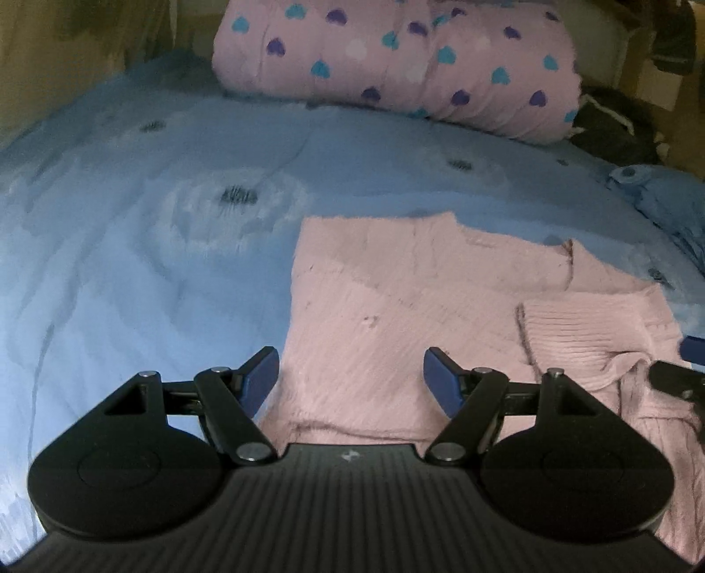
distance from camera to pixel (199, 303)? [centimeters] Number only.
23.0

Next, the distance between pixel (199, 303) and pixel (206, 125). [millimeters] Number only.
447

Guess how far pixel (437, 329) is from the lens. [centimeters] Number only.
19.8

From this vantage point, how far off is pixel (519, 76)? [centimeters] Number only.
52.4

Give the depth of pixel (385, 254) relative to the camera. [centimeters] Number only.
27.8

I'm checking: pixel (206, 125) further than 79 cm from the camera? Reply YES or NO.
NO

